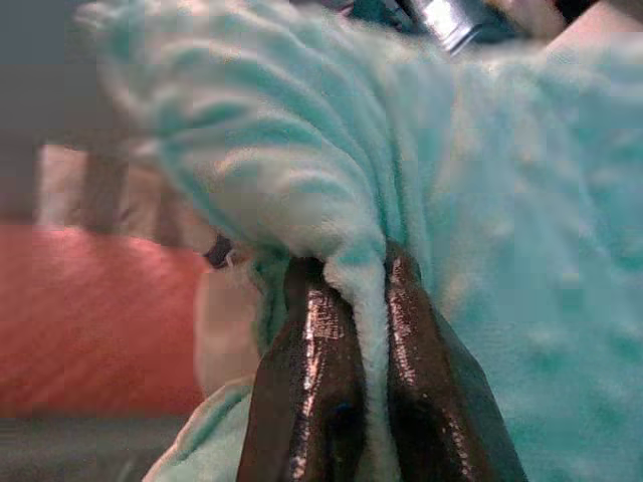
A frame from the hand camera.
From where the picture was taken, the spot at pixel (530, 311) is about 10.3 cm away.
In this image, the depth of the spot at pixel (259, 338) is roughly 11.1 cm.
Of the pair the spot at pixel (352, 131) and the spot at pixel (290, 360), the one farther out is the spot at pixel (352, 131).
The spot at pixel (258, 46) sits 11.0 cm from the camera.
Of the spot at pixel (585, 140) and the spot at pixel (208, 104), the more remote from the camera is the spot at pixel (585, 140).
The spot at pixel (290, 360) lies at a distance from the spot at pixel (585, 140) of about 13.3 cm.
